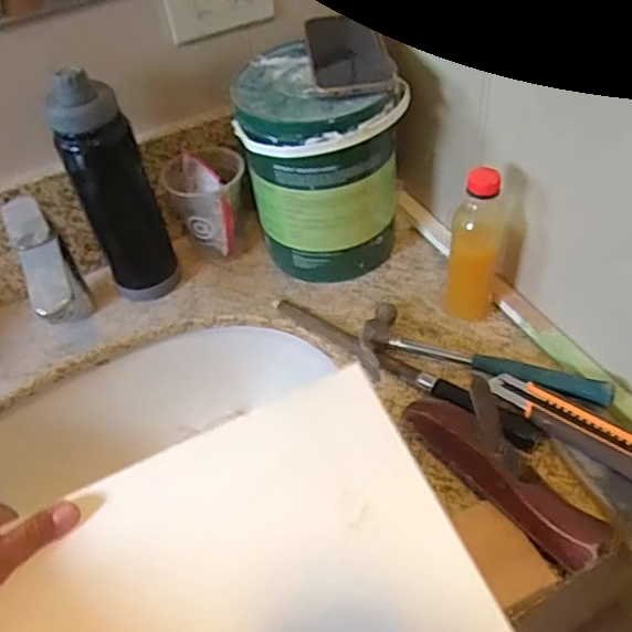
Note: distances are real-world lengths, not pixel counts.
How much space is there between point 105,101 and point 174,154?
149mm

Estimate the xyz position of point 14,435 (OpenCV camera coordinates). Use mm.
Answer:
(-327, 130, 680)

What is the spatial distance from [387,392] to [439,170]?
27.3 cm

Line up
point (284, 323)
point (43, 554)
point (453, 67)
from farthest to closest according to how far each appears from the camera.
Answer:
point (284, 323), point (453, 67), point (43, 554)

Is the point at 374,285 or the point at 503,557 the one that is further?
the point at 374,285

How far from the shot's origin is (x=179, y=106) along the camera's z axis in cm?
73.2

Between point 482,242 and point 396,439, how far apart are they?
25.5 centimetres

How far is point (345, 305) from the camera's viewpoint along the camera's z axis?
72.6cm

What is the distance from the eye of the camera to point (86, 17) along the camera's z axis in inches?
25.19

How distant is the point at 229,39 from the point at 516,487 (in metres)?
0.57

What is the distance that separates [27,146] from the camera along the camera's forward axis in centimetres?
69.7

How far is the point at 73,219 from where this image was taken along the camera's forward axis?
0.75 meters

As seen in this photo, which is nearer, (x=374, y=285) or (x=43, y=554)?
(x=43, y=554)

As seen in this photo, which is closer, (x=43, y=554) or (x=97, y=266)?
(x=43, y=554)

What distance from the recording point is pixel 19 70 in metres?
0.64

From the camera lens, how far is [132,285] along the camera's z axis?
30.00 inches

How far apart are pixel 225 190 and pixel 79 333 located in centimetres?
24.3

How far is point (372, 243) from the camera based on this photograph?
72.4cm

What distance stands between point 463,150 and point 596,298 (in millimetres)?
208

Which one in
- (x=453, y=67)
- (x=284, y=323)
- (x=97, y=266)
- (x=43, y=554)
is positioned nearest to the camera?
(x=43, y=554)

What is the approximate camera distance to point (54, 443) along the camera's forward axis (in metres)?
0.69

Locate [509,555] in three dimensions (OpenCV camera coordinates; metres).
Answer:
(0.153, 0.188, 0.493)

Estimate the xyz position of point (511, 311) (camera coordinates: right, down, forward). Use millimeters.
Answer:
(212, -5, 681)
